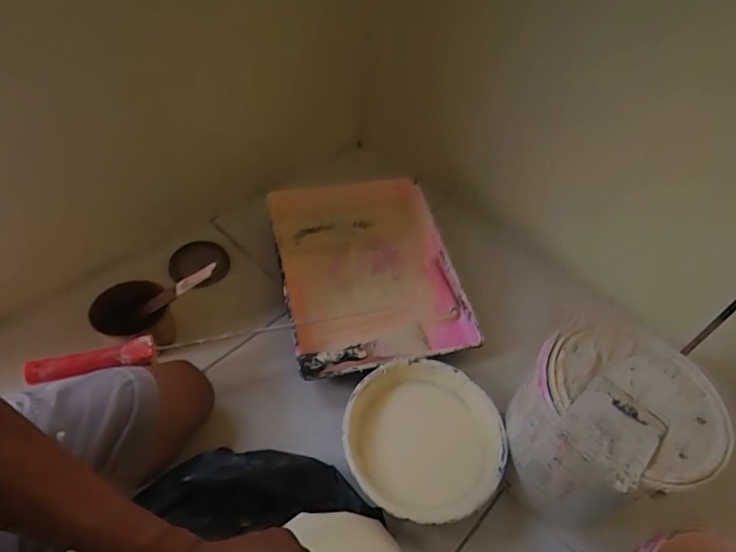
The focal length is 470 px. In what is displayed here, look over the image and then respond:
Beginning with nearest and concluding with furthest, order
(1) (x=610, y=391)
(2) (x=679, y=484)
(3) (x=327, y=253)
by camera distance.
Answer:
1. (2) (x=679, y=484)
2. (1) (x=610, y=391)
3. (3) (x=327, y=253)

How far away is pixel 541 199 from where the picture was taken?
1.09 metres

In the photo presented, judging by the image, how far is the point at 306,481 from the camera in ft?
1.81

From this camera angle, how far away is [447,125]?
0.99 metres

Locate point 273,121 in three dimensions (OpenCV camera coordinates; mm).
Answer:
(-213, -349, 1062)

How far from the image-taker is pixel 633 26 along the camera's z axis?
2.305 feet

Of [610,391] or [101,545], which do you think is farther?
[610,391]

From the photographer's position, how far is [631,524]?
0.56 meters

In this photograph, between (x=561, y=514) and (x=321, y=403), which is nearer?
(x=561, y=514)

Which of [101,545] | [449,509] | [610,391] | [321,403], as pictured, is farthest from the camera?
[321,403]

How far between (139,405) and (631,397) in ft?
1.70

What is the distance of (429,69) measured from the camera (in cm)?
80.0

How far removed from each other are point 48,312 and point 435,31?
28.42 inches

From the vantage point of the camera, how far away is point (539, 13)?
2.331 feet

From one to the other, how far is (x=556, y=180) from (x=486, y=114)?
21.4 cm

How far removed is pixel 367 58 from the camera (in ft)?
2.50

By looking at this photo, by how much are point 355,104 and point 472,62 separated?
0.25 meters

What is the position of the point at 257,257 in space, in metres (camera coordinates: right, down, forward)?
(-0.204, -0.034, 0.869)

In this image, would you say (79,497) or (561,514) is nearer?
(79,497)

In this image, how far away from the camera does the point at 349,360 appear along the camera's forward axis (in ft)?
2.17

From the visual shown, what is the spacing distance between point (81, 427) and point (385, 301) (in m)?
0.45

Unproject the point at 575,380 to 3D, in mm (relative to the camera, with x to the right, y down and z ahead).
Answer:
(215, 108, 485)

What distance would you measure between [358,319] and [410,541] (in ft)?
1.00
